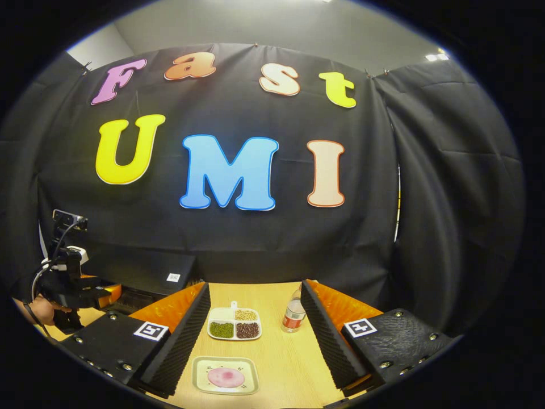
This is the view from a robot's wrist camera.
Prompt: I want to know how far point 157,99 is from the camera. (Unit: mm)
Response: 503

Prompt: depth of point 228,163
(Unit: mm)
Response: 609

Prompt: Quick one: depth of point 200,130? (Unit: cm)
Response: 57.1

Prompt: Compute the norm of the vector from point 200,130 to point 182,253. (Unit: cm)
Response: 52.2

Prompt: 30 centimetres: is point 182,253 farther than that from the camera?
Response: yep

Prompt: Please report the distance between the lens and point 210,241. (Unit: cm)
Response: 62.2

